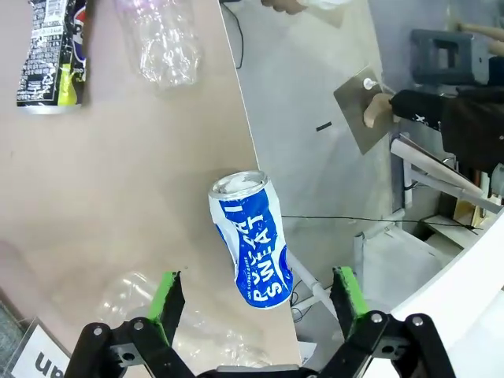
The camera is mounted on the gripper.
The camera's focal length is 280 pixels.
1. Does the blue-and-white can near column 244, row 200 need to move down or up in the image so that it reaches the dented black printed can near column 53, row 72?
A) up B) down
A
2. To put the dented black printed can near column 53, row 72 where the blue-and-white can near column 244, row 200 is, should it go right or left in the photo?
A) right B) left
A
3. Quick one: the blue-and-white can near column 244, row 200 wider than 1 inch?
A) No B) Yes
B
4. From the camera's viewpoint, does the dented black printed can near column 53, row 72 sit closer or farther than the blue-and-white can near column 244, row 200?
A) farther B) closer
B
